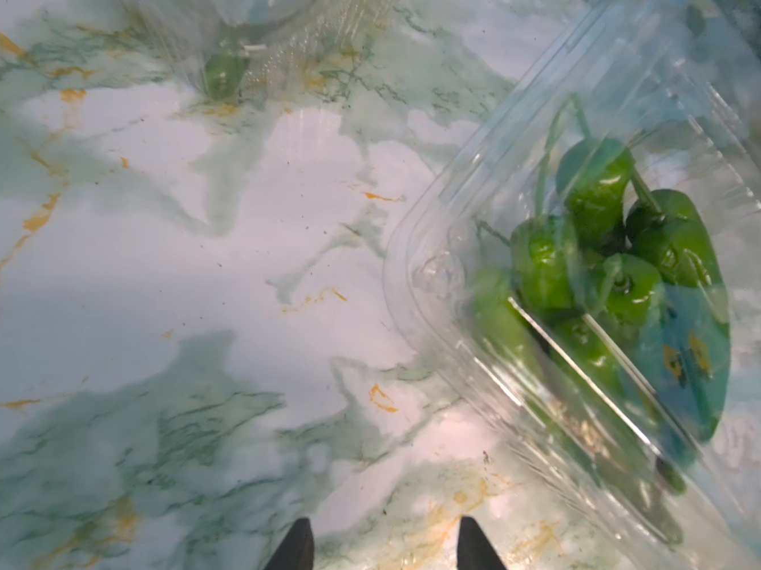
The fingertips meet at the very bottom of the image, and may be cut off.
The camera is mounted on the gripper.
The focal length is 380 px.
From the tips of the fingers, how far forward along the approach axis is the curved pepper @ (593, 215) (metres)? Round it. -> approximately 0.07 m
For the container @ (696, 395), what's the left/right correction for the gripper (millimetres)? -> right 113 mm
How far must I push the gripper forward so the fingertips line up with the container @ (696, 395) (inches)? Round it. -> approximately 2 in
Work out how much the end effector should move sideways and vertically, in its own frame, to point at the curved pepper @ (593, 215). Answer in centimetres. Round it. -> right 8 cm and up 6 cm
